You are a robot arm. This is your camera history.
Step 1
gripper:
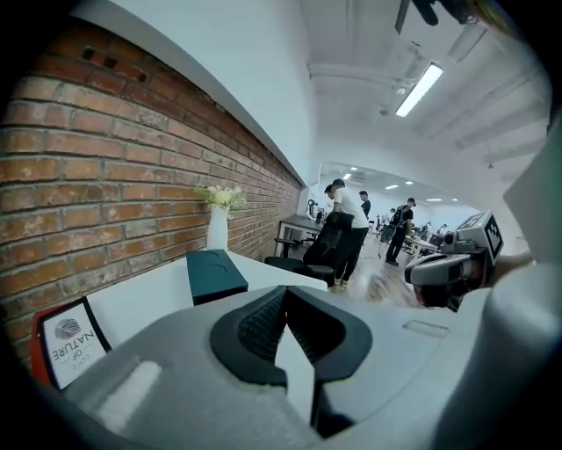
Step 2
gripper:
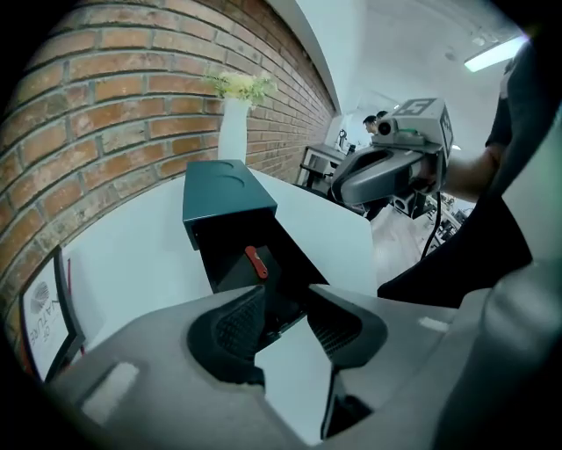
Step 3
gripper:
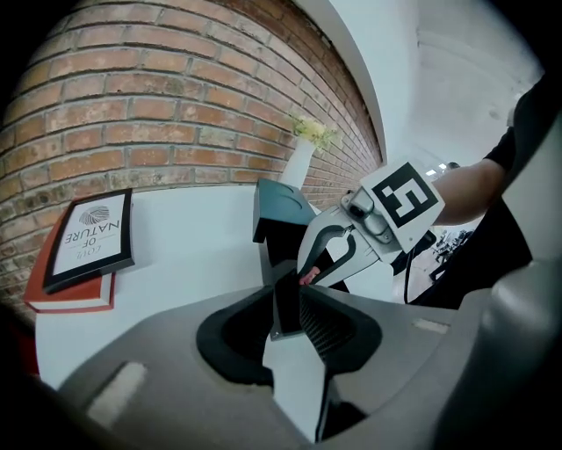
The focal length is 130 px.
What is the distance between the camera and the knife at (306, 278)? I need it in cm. 17.7 cm.
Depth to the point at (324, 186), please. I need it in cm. 101.5 cm.
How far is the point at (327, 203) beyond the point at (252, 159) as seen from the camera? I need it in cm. 85.4 cm.
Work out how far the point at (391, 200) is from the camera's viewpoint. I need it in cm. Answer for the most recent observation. 11.4 cm.
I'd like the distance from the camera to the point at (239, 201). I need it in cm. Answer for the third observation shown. 40.3 cm.
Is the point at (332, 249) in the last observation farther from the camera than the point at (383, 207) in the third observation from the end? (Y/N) N.
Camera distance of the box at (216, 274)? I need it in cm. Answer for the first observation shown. 35.3 cm.
